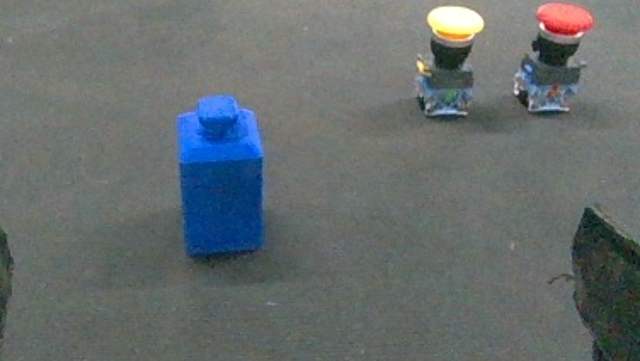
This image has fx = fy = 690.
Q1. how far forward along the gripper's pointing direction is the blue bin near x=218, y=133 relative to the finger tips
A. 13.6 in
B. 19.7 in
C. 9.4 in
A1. C

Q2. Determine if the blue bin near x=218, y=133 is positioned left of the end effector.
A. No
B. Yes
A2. B

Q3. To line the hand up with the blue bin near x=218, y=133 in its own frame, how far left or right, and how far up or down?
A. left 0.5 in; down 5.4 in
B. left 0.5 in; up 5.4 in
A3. A

